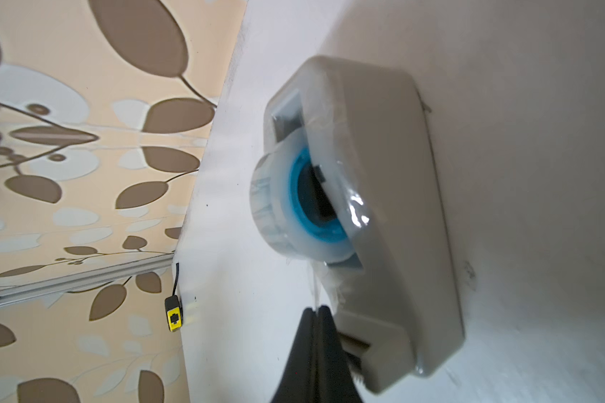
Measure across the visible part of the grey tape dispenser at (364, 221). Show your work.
Actual span ≈ 7.1 cm
Opposite edges: (265, 240), (443, 207)
Span in pixels = √((443 - 265)² + (240 - 207)²) = 181 px
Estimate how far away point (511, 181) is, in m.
0.083
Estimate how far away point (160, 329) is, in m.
0.750
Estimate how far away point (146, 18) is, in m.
0.240
